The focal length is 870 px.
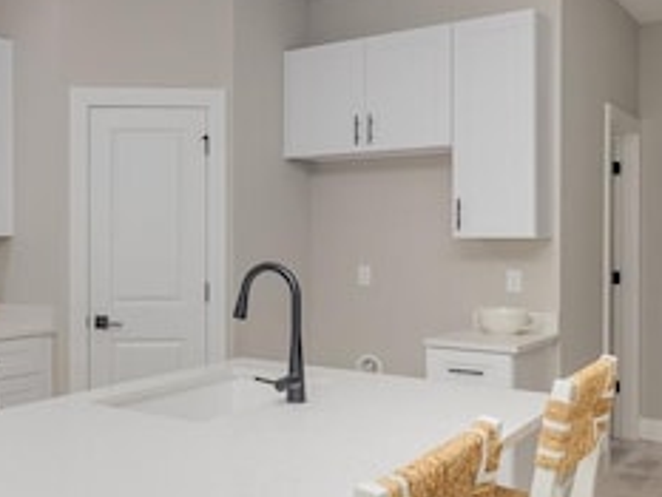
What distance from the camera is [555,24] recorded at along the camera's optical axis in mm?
4475

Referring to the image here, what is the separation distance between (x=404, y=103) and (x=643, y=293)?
2425 mm

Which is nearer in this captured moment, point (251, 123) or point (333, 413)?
point (333, 413)

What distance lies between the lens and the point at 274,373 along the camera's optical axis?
8.67 ft

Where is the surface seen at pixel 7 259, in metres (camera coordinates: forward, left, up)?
(4.36, 1.71, -0.06)

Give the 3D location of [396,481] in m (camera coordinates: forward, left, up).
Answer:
(1.05, -0.07, -0.27)

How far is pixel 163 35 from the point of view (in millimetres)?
4325

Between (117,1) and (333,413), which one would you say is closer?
(333,413)

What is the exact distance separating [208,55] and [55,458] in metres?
3.06

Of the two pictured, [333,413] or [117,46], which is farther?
[117,46]

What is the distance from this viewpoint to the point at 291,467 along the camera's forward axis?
169 centimetres

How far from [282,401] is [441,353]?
1961mm

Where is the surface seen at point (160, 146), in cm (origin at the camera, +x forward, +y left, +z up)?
(431, 87, 52)

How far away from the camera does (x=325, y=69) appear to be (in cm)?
475

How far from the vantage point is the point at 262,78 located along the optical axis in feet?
15.3

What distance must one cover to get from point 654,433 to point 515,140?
2.72m

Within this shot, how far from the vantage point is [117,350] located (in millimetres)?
4254

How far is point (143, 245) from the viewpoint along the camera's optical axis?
14.1 ft

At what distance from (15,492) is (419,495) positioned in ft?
2.42

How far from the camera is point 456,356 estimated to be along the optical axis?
416cm

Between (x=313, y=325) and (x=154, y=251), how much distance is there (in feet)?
3.91
